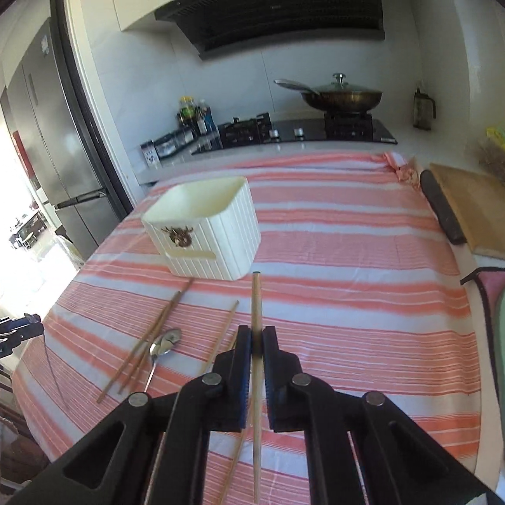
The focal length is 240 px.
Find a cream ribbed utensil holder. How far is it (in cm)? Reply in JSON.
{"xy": [204, 225], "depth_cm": 31.1}
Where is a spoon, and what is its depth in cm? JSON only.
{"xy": [161, 348], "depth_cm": 30.7}
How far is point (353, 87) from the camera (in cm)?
60.5
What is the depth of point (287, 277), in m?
0.366
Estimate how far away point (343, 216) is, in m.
0.442
